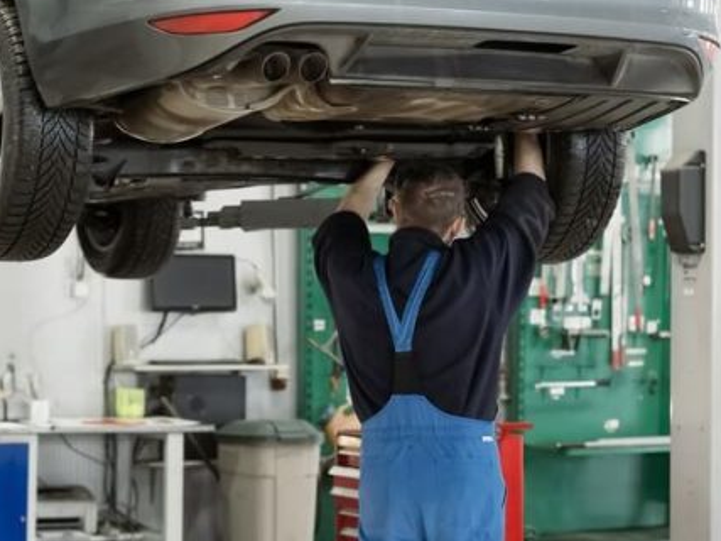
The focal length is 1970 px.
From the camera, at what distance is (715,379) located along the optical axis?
7046mm

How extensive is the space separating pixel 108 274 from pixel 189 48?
292cm

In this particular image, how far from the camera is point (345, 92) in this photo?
4.11 m

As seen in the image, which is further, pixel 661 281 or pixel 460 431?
pixel 661 281

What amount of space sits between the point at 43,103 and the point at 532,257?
4.50 feet

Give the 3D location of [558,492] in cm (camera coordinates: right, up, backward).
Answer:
(117, -131, -1156)

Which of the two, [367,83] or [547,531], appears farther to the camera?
[547,531]

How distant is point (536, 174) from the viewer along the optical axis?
491cm

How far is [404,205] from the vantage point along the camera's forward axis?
5088mm

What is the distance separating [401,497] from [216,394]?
5922 mm

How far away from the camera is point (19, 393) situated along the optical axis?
10241mm

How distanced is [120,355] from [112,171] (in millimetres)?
5997

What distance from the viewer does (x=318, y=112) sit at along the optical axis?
4287mm

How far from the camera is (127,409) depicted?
1030 cm

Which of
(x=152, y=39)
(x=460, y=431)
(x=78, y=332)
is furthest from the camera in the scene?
(x=78, y=332)

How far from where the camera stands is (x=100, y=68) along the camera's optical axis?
12.8ft

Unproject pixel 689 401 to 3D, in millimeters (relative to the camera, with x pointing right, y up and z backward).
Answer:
(1202, -477, -7136)

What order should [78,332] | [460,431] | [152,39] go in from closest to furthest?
[152,39] → [460,431] → [78,332]

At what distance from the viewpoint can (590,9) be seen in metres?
3.92

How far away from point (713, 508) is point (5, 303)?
4.62 m

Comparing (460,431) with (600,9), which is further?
(460,431)

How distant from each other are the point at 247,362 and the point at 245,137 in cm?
611

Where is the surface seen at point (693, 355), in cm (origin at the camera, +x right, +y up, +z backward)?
(121, -31, -712)
